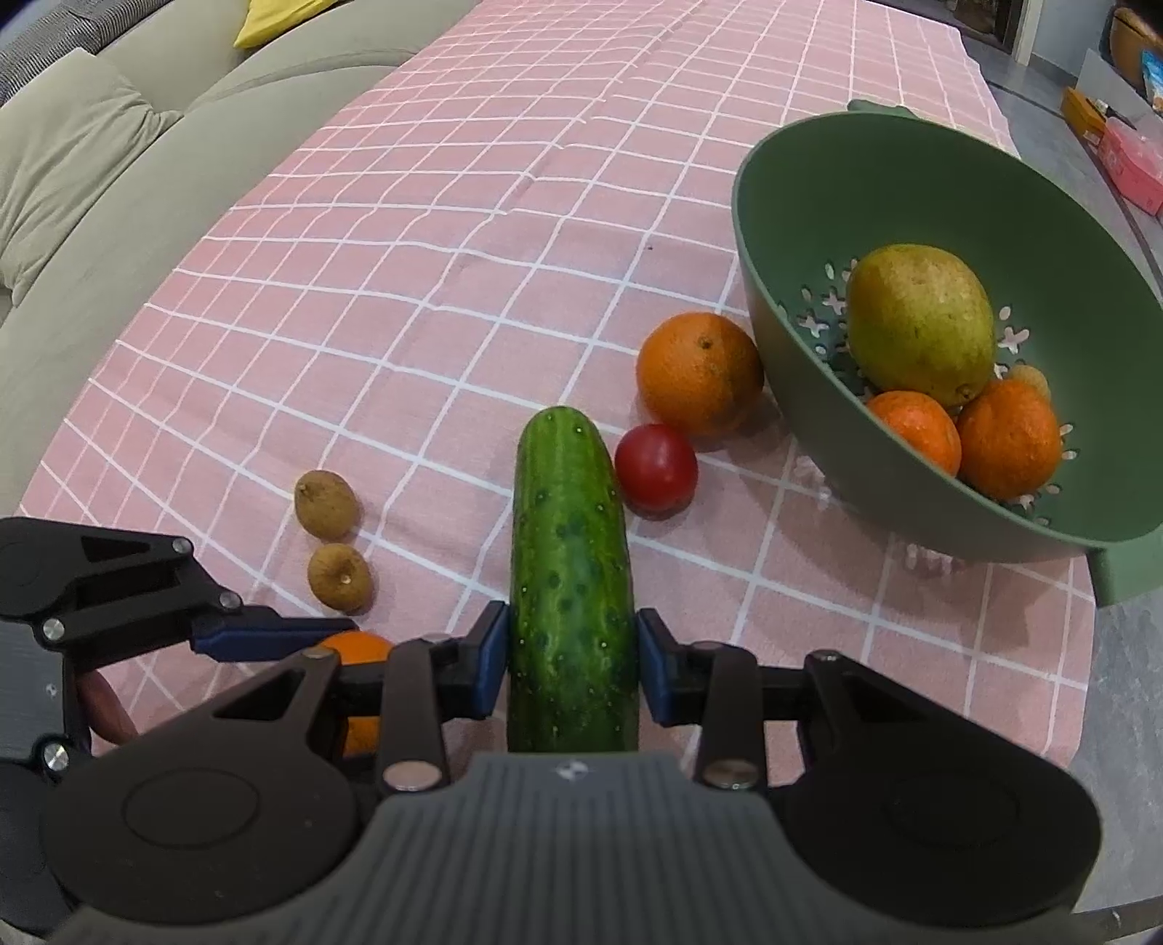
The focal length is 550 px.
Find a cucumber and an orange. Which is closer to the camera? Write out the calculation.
Cucumber: pixel (571, 628), depth ≈ 12.6 cm
Orange: pixel (700, 368), depth ≈ 17.8 cm
Comparison: 12.6 < 17.8
Answer: cucumber
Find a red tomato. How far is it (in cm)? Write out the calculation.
Position in the image: (656, 464)
Edges: (649, 425), (663, 512)
Apparent size = √((663 − 649)² + (512 − 425)²) = 88 px
True size ≈ 3.1 cm
Distance from the camera = focal length × true size ÷ apparent size = 550 × 3.1 ÷ 88 = 19.4 cm
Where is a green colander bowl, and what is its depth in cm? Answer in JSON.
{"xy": [829, 188], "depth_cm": 18.9}
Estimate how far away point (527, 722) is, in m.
0.117
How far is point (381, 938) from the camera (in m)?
0.032
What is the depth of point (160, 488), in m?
0.245
